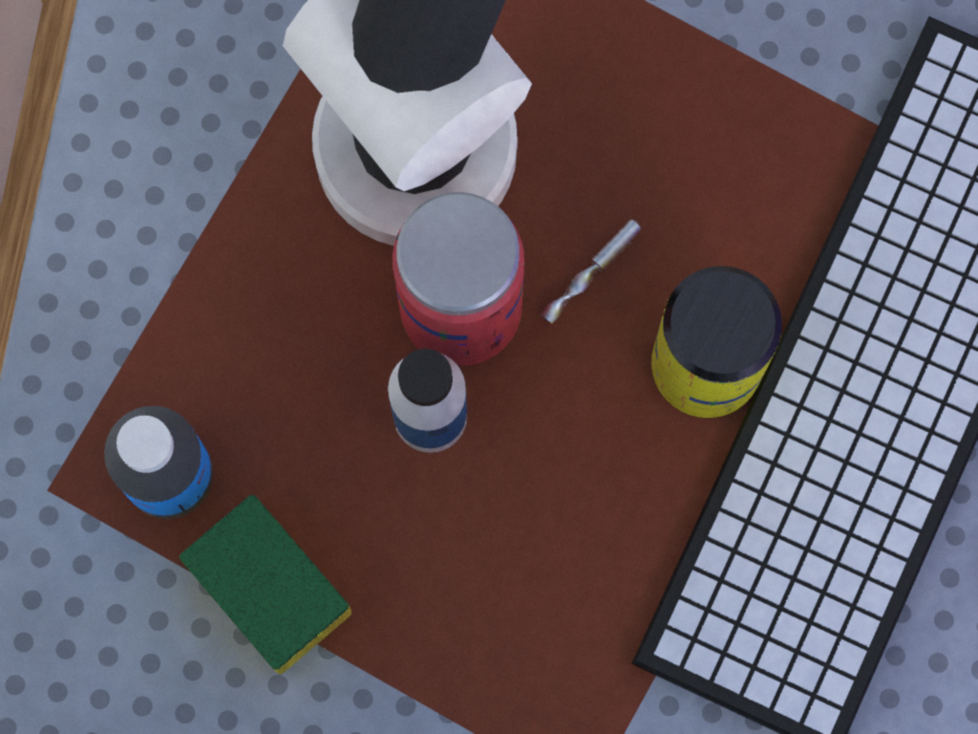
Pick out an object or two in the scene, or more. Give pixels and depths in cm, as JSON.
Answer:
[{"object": "bottle", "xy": [159, 462], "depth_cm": 149.6}, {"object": "keyboard", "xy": [845, 431], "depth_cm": 159.8}]

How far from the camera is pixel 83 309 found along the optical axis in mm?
1631

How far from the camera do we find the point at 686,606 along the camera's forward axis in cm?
157.8

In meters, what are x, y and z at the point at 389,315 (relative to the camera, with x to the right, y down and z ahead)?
(-0.060, -0.031, 1.629)

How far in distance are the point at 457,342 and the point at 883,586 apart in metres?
0.288

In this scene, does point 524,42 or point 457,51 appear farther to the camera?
point 524,42

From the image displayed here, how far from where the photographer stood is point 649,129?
1.651m

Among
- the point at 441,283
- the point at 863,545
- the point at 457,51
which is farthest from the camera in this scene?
the point at 863,545

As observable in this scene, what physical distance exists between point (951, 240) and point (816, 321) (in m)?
0.096

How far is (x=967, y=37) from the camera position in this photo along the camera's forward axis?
5.405ft

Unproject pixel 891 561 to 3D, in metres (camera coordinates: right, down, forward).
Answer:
(0.235, 0.113, 1.583)

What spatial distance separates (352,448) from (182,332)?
12.5 centimetres

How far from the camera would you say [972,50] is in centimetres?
164.3

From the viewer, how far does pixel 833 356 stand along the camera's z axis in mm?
1607

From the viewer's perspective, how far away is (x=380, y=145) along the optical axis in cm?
144.8

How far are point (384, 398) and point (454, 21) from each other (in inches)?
13.04

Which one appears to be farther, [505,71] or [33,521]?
[33,521]

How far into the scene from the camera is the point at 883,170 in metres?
1.632
